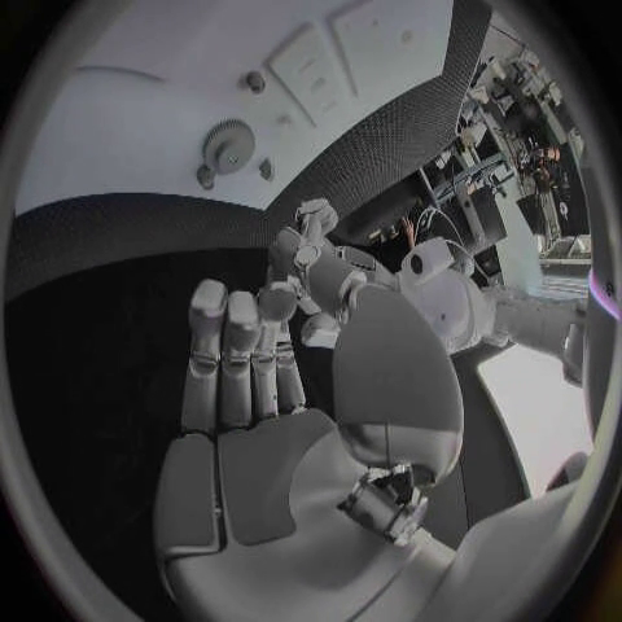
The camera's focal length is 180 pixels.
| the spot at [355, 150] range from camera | 27.9 centimetres |
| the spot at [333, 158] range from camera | 28.0 centimetres |
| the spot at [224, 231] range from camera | 32.5 centimetres |
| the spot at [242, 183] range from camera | 22.8 centimetres |
